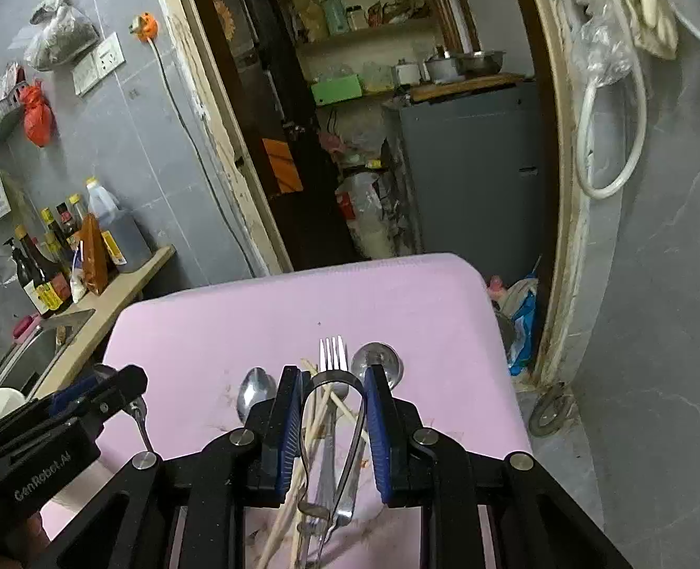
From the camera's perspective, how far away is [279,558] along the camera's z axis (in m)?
0.153

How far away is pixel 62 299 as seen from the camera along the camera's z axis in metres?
0.595

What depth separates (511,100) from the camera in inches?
30.43

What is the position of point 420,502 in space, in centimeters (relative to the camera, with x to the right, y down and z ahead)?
(1.8, 5.3, 6.5)

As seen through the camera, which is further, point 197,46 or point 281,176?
point 281,176

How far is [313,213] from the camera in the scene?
1.481 meters

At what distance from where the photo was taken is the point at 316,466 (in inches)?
8.46

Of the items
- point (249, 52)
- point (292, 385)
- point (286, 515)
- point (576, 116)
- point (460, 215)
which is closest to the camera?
point (292, 385)

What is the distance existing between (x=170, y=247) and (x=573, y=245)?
96.5 cm

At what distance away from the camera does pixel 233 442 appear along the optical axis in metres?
0.073

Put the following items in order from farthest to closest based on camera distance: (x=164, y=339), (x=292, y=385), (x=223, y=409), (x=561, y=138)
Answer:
(x=561, y=138) > (x=164, y=339) > (x=223, y=409) > (x=292, y=385)

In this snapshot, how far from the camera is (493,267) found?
1.111 meters

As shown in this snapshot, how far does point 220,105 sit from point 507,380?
65.7 centimetres

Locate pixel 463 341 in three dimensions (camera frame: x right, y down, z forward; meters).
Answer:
(0.101, 0.049, 0.270)

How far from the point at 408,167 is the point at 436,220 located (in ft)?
0.642

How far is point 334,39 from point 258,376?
186.3 centimetres

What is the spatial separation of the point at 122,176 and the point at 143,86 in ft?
0.760

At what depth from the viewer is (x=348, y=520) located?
0.566 feet

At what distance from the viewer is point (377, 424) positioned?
0.284 feet

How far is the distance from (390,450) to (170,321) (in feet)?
1.277

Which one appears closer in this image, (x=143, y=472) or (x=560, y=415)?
(x=143, y=472)

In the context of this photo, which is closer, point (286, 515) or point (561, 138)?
point (286, 515)

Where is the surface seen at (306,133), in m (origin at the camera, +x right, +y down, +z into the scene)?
(-0.180, -0.652, 1.279)
